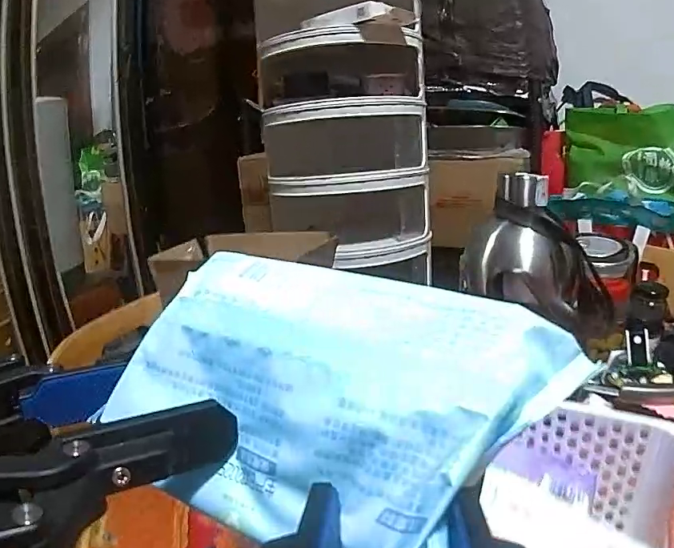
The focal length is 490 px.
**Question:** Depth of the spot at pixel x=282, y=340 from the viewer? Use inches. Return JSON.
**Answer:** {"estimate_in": 5.5}

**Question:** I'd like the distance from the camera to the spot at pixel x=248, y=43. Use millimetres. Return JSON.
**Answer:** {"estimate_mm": 1274}

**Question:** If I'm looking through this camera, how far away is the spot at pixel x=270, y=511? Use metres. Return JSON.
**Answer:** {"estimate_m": 0.120}

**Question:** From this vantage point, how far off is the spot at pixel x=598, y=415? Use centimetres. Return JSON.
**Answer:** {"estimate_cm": 32.4}

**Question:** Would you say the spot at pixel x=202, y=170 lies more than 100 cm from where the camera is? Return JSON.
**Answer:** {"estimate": true}

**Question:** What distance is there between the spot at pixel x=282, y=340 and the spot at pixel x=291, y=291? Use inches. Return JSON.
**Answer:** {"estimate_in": 0.8}

